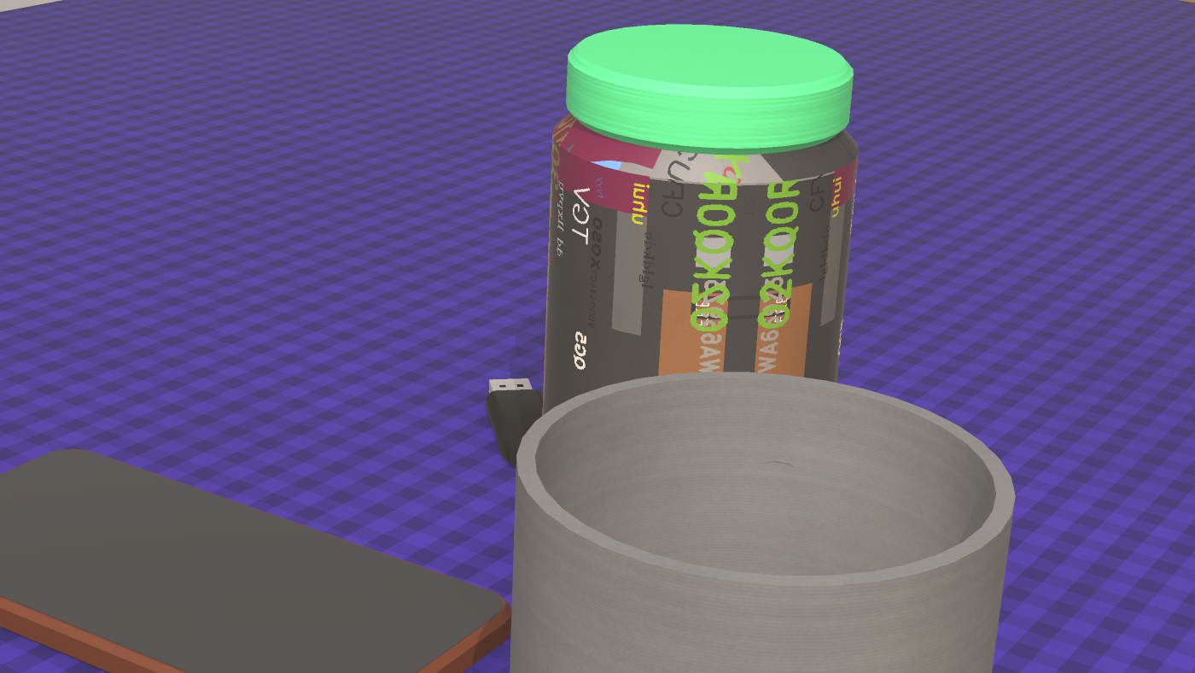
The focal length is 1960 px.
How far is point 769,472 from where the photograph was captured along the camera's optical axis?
357 millimetres

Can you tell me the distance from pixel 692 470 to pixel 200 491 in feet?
0.63

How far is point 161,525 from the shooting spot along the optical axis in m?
0.49

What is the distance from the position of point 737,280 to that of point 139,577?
0.519ft

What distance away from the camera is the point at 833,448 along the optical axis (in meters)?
0.35

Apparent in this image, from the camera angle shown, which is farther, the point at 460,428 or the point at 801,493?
the point at 460,428

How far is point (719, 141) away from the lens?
0.42 metres

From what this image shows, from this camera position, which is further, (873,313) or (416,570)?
(873,313)

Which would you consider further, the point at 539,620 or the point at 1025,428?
the point at 1025,428

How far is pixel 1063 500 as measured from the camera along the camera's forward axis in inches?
21.34

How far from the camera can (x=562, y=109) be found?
912 millimetres

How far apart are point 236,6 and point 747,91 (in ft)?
2.37

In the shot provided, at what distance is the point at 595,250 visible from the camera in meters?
0.44

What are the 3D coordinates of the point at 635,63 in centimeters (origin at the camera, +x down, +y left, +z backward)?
(-6.1, -0.8, -43.5)

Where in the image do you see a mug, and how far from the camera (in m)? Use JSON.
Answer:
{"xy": [757, 512], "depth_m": 0.360}

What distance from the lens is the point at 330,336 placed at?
0.63 meters

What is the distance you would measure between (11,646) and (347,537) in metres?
0.09

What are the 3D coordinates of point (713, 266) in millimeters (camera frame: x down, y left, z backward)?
(-15, -25, -428)
